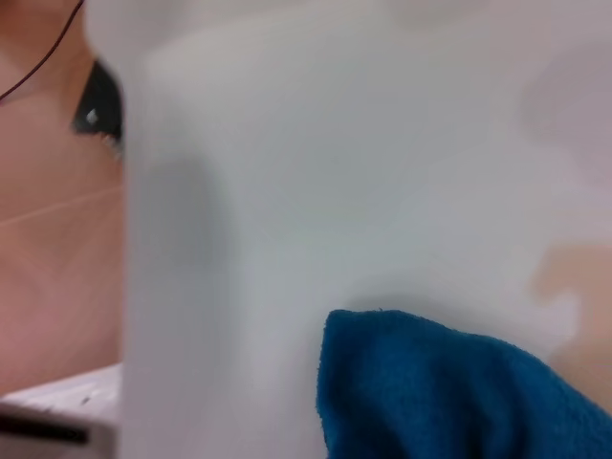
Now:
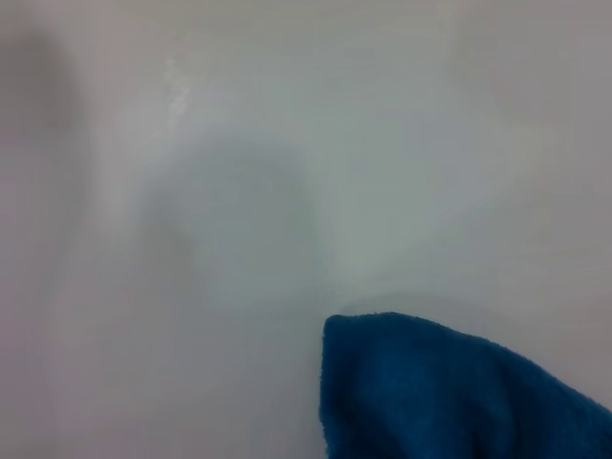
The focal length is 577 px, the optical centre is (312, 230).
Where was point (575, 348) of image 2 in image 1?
out of view
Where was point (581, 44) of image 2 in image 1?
out of view
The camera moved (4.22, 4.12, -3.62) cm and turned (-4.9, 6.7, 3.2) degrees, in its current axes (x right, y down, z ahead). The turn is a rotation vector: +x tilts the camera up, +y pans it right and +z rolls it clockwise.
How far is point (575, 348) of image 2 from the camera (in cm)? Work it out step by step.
Same point in image 1: out of view, so can't triangulate
Depth by eye ≈ 22.1 cm
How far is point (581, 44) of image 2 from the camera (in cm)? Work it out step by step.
Same point in image 1: out of view, so can't triangulate
Depth by eye ≈ 24.4 cm
